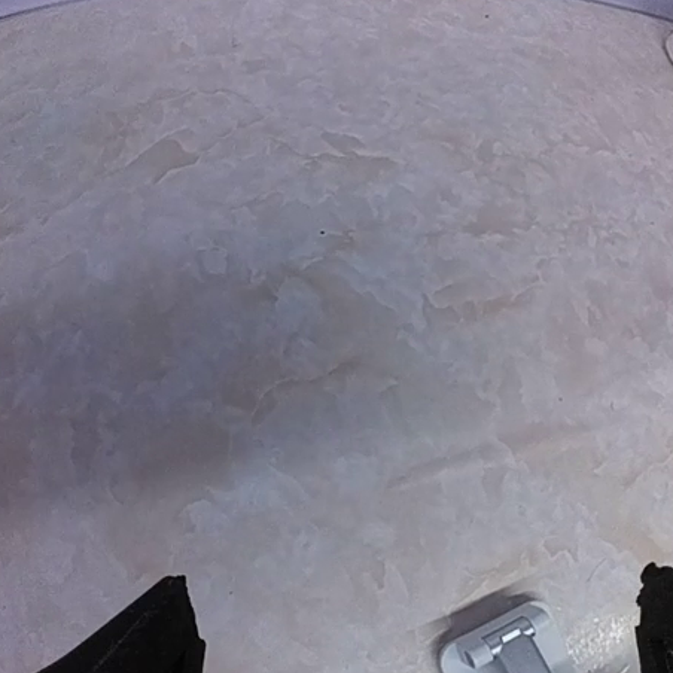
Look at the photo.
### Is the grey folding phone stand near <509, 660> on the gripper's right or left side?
From what I can see, right.

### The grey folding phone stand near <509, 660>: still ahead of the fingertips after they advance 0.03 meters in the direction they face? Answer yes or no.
Yes

